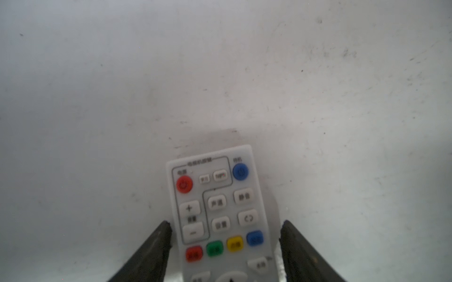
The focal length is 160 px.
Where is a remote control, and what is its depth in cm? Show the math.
Location: (219, 212)
Edges: (174, 229), (265, 212)
Size in the image = sqrt((265 - 174)^2 + (229 - 212)^2) = 93 px
Physical size ≈ 5.0 cm
Distance from the camera = focal length * physical size / size in the image = 160 * 5.0 / 93 = 8.6 cm
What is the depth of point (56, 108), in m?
0.10
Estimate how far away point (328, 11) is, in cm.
11.3
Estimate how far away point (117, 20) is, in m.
0.11
